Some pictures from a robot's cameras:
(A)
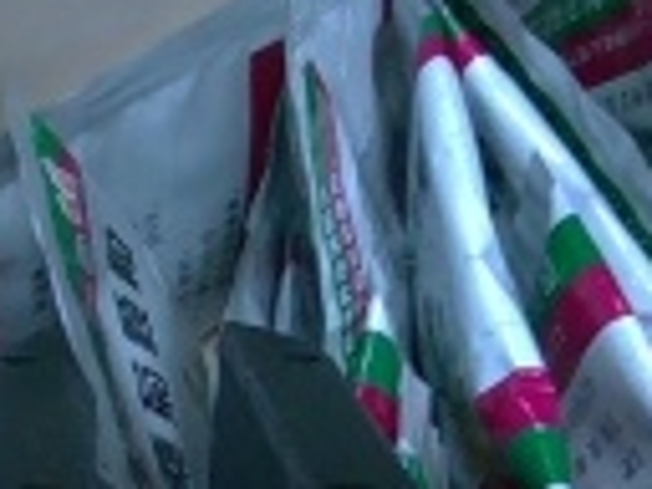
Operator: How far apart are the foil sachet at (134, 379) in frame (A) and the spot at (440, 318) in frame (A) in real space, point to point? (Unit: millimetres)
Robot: 45
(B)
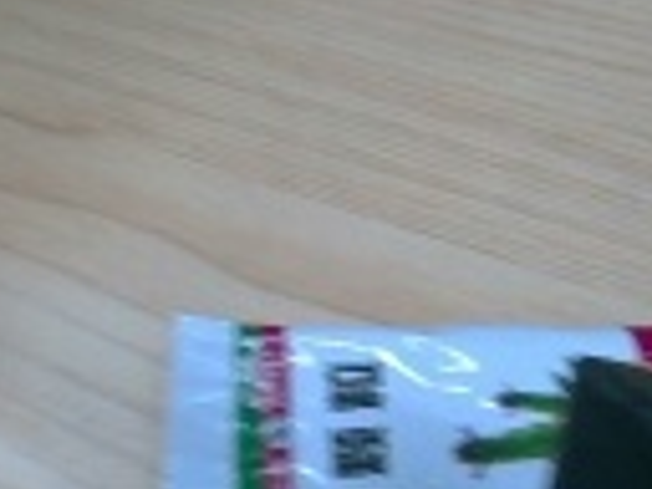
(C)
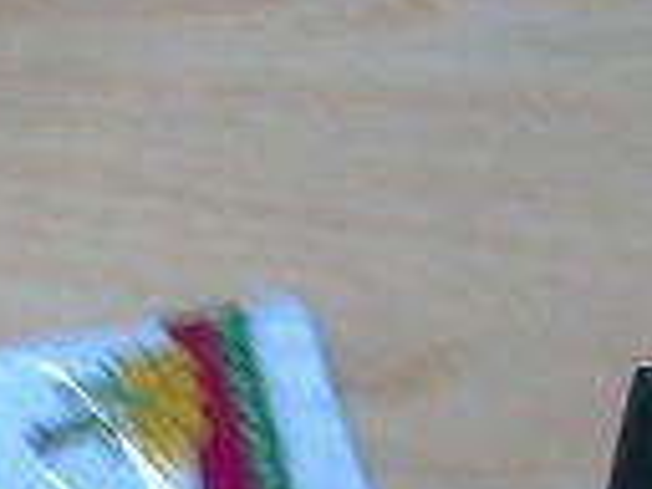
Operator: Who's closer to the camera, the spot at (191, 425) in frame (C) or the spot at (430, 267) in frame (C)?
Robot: spot at (191, 425) in frame (C)
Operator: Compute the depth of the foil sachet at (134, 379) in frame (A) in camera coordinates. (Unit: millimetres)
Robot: 99
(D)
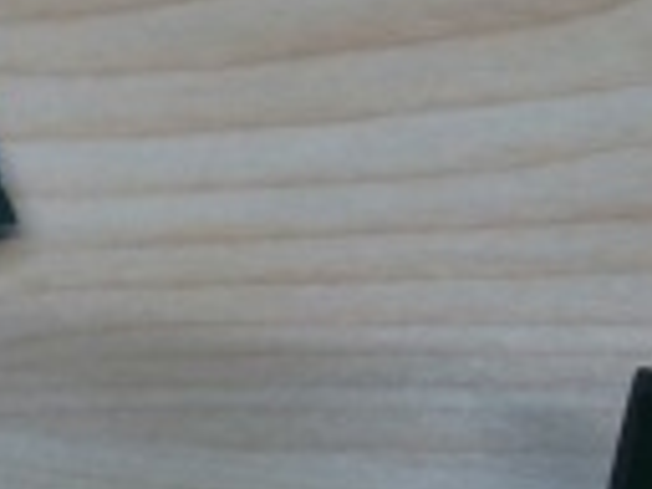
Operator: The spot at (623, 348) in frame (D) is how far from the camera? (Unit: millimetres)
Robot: 127
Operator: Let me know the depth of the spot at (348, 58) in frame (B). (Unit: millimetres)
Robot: 204
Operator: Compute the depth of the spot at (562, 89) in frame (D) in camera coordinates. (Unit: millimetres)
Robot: 148
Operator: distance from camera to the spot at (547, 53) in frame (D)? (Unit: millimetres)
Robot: 152
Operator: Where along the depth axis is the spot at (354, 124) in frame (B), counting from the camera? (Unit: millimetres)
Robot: 194
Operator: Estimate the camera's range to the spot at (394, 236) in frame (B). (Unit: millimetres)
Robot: 179
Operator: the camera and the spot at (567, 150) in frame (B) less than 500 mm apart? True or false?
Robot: True
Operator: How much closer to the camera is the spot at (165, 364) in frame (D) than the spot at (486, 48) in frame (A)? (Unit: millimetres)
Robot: 29
